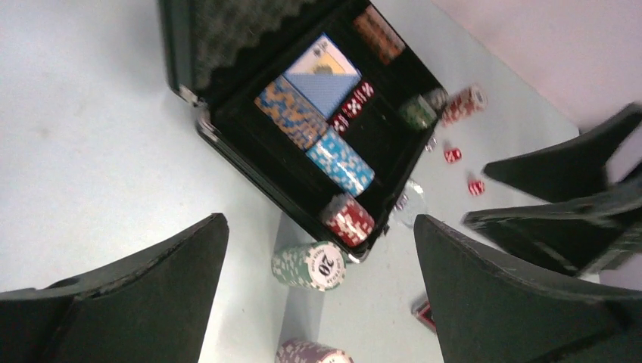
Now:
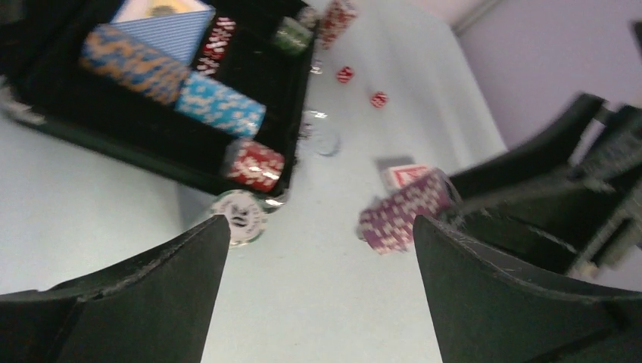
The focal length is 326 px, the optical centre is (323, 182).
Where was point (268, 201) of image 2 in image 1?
[350, 256]
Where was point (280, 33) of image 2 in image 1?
[410, 108]
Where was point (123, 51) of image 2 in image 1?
[287, 101]
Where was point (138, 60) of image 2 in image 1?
[294, 110]
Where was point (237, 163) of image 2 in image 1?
[337, 215]
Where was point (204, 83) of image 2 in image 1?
[334, 141]
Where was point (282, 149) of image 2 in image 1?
[376, 215]
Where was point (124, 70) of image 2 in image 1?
[282, 115]
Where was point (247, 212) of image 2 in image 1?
[332, 264]
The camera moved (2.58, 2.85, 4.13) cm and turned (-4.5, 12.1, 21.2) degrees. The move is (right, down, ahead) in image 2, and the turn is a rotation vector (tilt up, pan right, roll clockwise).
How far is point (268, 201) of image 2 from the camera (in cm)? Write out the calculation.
Same point in image 1: (350, 256)
Lens distortion: small
Corrected for the turn = (350, 256) rotated by (4.5, -12.1, -21.2) degrees = (302, 228)
Disparity in x = 302 − 268 = 34 px
Pixels from centre = 302 − 323 = -21 px
Depth = (focal length × move right − pixels from centre × move ahead) ÷ disparity = (326 × 2.58 − (-21) × 4.13) ÷ 34 = (841.08 − (-86.73)) ÷ 34 = 927.81 ÷ 34 = 27.3 cm
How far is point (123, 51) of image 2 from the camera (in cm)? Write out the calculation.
Same point in image 1: (287, 101)
Lens distortion: small
Corrected for the turn = (287, 101) rotated by (4.5, -12.1, -21.2) degrees = (180, 102)
Disparity in x = 180 − 123 = 57 px
Pixels from centre = 180 − 323 = -143 px
Depth = (focal length × move right − pixels from centre × move ahead) ÷ disparity = (326 × 2.58 − (-143) × 4.13) ÷ 57 = (841.08 − (-590.59)) ÷ 57 = 1431.67 ÷ 57 = 25.1 cm
